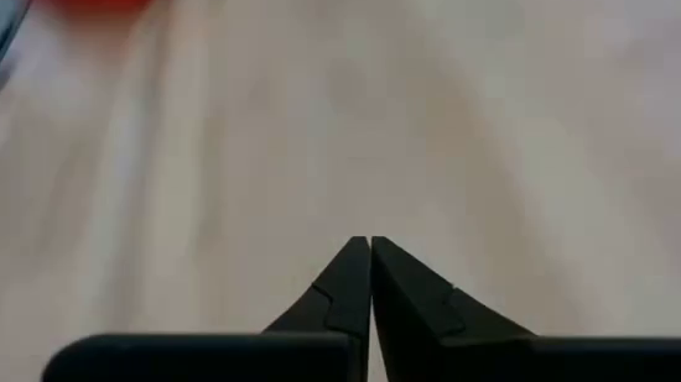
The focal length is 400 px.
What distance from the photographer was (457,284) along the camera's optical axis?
0.675ft

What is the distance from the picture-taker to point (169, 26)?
14.04 inches

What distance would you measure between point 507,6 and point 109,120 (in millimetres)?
321

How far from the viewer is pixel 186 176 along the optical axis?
0.860 ft

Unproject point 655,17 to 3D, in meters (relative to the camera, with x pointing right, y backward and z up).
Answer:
(0.227, -0.293, 0.125)

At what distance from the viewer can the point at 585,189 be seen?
22.7 centimetres

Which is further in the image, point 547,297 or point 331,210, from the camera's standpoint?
point 331,210

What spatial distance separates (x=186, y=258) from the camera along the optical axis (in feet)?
0.753

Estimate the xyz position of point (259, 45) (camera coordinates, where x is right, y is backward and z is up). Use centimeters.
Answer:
(-6.7, -32.8, 12.0)

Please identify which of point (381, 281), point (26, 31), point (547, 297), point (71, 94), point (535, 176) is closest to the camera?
point (381, 281)

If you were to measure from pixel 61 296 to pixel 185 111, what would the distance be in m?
0.145

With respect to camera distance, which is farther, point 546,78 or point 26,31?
point 26,31

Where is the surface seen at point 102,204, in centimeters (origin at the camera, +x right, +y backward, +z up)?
(-15.6, -25.7, -0.9)

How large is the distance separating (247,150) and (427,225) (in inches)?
5.03

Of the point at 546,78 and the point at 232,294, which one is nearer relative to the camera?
the point at 232,294

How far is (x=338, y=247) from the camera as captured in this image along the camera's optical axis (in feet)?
0.733

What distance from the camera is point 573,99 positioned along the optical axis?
261 mm

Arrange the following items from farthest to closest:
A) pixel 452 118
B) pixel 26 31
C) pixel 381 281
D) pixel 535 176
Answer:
pixel 26 31
pixel 452 118
pixel 535 176
pixel 381 281

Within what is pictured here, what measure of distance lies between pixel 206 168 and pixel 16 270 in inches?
5.03

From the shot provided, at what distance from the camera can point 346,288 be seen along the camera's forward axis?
2.93 inches

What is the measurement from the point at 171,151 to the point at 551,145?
0.246 m

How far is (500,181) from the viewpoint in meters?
0.235

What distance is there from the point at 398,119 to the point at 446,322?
218mm
